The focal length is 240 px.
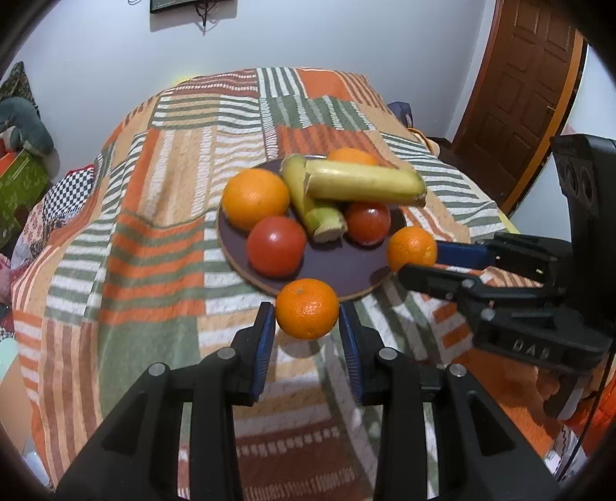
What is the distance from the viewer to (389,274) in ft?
0.654

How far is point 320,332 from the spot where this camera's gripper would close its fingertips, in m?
0.020

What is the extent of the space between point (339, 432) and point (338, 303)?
0.096m

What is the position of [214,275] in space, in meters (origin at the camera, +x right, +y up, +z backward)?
(-0.083, -0.023, -0.195)

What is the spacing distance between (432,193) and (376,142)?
14.5 cm

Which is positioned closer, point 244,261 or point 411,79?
point 244,261

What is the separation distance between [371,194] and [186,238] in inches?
7.22

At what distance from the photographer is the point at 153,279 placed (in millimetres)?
188

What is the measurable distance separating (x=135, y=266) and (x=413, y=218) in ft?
1.015

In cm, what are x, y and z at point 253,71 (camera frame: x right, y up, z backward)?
(-13.3, 42.6, -44.2)

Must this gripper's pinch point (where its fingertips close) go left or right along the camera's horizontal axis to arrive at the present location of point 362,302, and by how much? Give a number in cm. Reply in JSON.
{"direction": "right", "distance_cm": 4.5}

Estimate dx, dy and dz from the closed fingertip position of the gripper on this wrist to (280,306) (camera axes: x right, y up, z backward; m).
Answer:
(-0.014, 0.006, 0.014)

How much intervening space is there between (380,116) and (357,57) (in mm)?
1006

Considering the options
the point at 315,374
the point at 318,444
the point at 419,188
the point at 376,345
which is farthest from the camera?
the point at 419,188

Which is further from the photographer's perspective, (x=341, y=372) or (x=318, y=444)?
(x=341, y=372)

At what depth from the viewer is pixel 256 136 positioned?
34.2 cm

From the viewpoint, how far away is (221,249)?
8.23 inches

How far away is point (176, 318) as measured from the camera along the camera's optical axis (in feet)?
0.551

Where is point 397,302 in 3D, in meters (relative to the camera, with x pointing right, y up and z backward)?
(0.077, -0.047, -0.193)

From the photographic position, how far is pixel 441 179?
331mm

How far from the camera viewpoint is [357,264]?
21.6cm

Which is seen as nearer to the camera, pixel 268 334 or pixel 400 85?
pixel 268 334

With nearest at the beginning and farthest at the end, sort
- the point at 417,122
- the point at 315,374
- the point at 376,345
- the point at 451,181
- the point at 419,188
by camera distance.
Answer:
the point at 376,345 → the point at 315,374 → the point at 419,188 → the point at 451,181 → the point at 417,122

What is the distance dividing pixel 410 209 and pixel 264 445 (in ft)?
0.928

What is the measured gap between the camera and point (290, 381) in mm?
148

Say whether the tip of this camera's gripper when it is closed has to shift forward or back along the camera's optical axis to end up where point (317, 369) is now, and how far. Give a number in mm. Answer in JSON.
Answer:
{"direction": "forward", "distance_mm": 24}

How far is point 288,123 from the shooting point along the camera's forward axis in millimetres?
361
